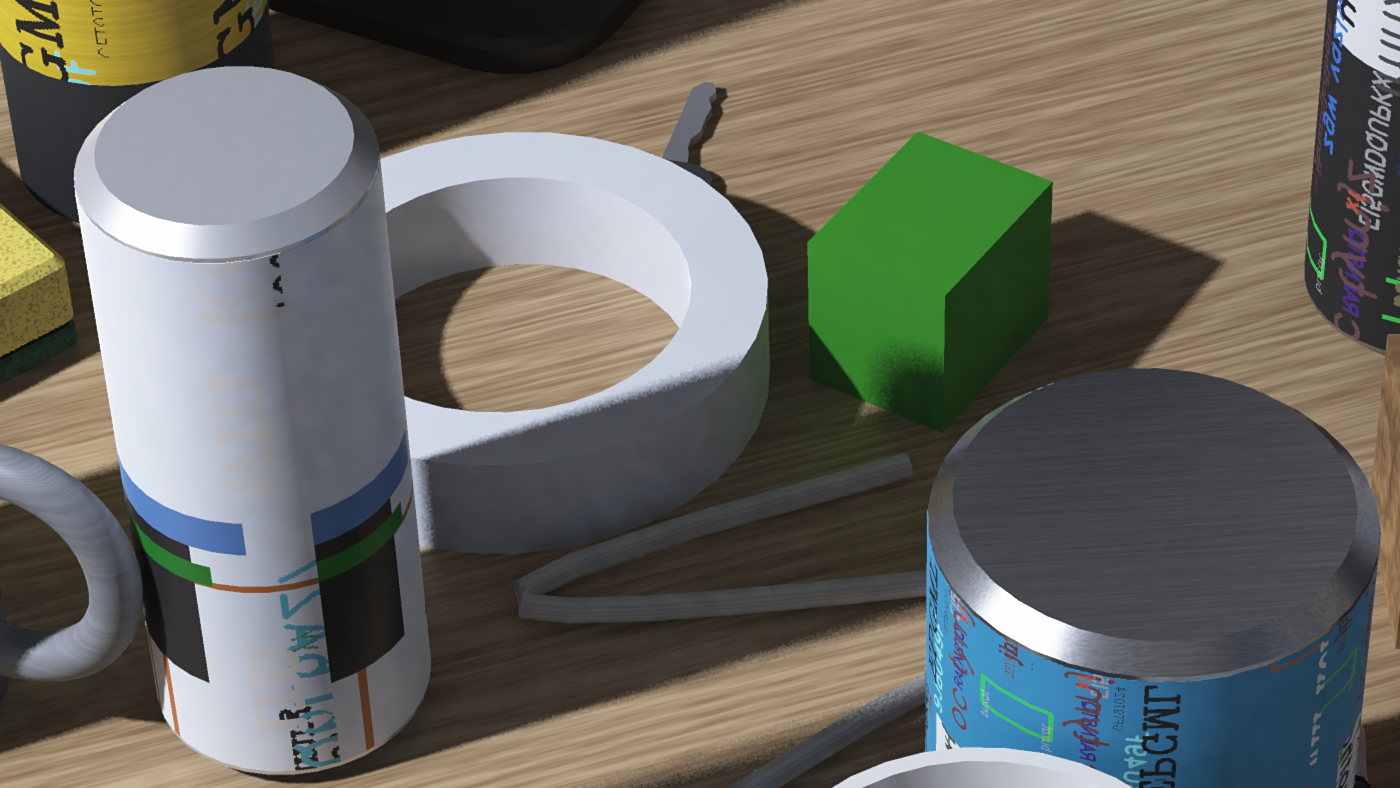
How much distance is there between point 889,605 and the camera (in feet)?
2.690

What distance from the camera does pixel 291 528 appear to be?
74.4 cm

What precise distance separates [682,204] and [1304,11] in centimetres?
17.5

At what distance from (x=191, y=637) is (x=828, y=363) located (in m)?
0.164

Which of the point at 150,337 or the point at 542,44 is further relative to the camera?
the point at 542,44

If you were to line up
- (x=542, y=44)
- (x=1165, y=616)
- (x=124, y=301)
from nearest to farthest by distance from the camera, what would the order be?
(x=1165, y=616)
(x=124, y=301)
(x=542, y=44)

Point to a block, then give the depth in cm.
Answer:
(929,280), 83.7 cm

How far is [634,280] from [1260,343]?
134mm

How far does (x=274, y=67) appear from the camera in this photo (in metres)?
0.924

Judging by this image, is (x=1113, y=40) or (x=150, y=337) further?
(x=1113, y=40)

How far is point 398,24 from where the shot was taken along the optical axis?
0.957m

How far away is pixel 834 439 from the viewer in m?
0.857

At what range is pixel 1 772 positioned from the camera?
79.2cm

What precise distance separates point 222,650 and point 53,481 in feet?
0.146

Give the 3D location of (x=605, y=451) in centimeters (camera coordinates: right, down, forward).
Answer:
(-1.9, 1.1, 82.2)

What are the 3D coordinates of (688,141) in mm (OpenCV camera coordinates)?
(-3, -57, 930)

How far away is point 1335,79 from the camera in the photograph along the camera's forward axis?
0.838 metres

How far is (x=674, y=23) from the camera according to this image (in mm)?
968
